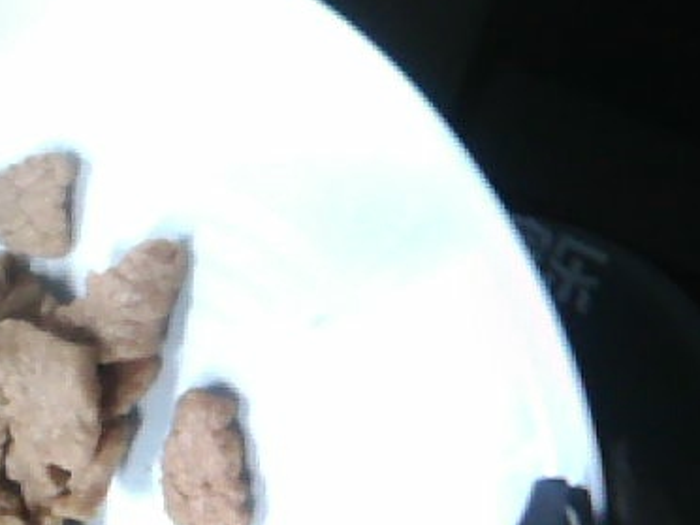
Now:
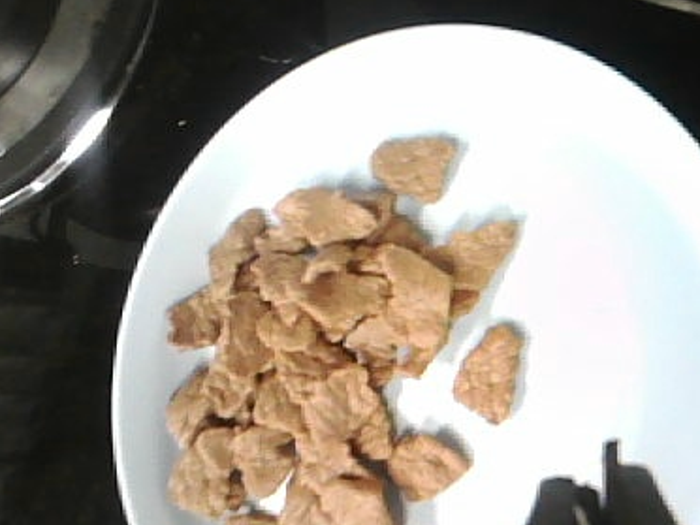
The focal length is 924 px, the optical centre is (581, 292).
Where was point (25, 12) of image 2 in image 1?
out of view
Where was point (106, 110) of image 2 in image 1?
out of view
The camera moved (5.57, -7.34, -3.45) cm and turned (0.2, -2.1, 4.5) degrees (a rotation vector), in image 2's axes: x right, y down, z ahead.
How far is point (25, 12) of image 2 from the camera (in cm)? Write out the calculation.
In image 1: out of view, so can't triangulate
Depth ≈ 29.2 cm
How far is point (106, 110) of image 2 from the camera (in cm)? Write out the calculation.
In image 1: out of view, so can't triangulate
Depth ≈ 29.6 cm
